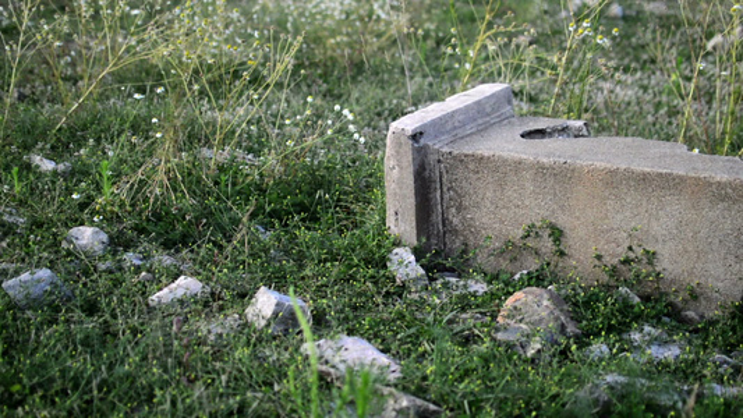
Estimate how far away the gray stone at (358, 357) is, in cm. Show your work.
Edges: (318, 360), (399, 364)
True size ≈ 29.0 cm
Size in pixels = √((399 - 318)² + (364 - 360)²) = 81 px
Focal length ≈ 740 px
Distance = focal length × true size / size in pixels = 740 × 29.0 / 81 = 264.9 cm
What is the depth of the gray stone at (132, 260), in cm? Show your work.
Edges: (123, 259), (145, 260)
True size ≈ 10.2 cm
Size in pixels = √((145 - 123)² + (260 - 259)²) = 22 px
Distance = focal length × true size / size in pixels = 740 × 10.2 / 22 = 343.1 cm
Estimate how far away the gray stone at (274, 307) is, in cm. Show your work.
Edges: (250, 301), (311, 323)
True size ≈ 24.9 cm
Size in pixels = √((311 - 250)² + (323 - 301)²) = 65 px
Distance = focal length × true size / size in pixels = 740 × 24.9 / 65 = 283.5 cm
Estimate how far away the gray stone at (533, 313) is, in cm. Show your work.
Edges: (497, 314), (580, 332)
True size ≈ 33.6 cm
Size in pixels = √((580 - 497)² + (332 - 314)²) = 85 px
Distance = focal length × true size / size in pixels = 740 × 33.6 / 85 = 292.5 cm
